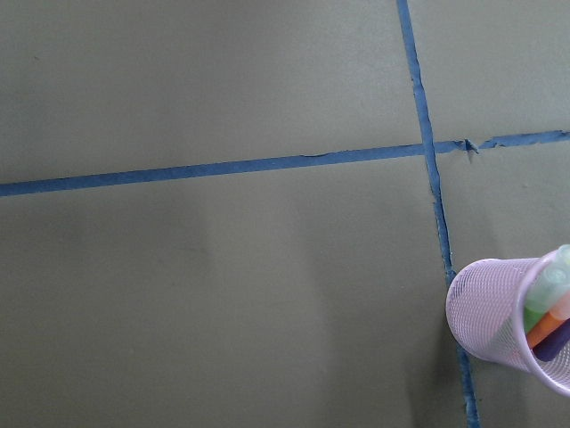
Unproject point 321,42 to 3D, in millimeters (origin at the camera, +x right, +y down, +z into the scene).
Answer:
(31, -153, 365)

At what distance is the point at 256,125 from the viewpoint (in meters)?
0.351

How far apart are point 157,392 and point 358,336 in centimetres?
16.1

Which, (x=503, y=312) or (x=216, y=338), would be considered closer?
(x=503, y=312)

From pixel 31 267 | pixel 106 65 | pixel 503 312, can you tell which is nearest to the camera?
pixel 503 312

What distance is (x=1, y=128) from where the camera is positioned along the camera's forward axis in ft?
1.102

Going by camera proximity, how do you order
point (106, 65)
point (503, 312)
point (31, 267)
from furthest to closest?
1. point (106, 65)
2. point (31, 267)
3. point (503, 312)

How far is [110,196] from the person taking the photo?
0.334m

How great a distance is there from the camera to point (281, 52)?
36.1 cm

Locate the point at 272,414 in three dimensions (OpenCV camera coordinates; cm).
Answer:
(-1.0, 15.2, 31.9)

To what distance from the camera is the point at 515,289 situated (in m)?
0.254

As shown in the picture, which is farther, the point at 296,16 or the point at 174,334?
the point at 296,16

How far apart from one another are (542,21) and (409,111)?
16.1 cm

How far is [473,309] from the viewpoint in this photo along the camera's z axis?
29.9 centimetres

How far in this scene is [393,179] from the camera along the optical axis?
13.85 inches

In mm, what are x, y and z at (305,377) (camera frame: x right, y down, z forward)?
(16, 126, 324)

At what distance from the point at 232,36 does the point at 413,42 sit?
16.1cm

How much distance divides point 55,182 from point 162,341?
0.154 metres

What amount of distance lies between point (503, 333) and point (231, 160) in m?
0.234

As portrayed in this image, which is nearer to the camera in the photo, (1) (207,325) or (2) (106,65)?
(1) (207,325)

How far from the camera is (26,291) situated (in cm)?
31.9

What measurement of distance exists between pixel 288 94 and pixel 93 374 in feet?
0.893

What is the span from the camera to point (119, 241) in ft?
1.080
